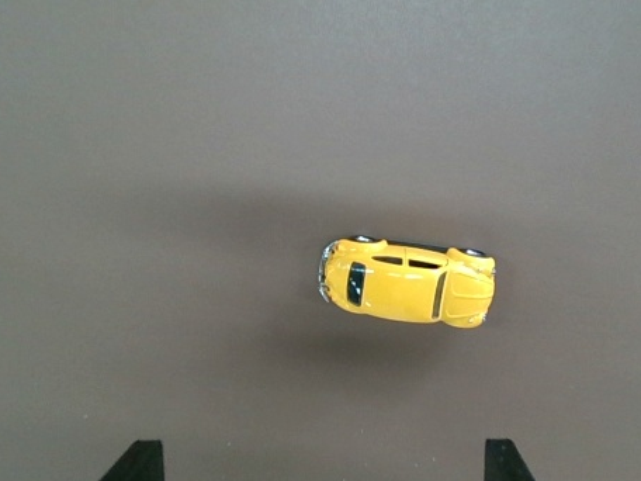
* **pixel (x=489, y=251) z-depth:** 34.3 cm
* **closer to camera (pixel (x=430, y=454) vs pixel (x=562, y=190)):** Pixel (x=562, y=190)
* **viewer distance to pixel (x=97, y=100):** 34.2 cm
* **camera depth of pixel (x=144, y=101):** 34.0 cm
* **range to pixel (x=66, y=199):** 35.9 cm
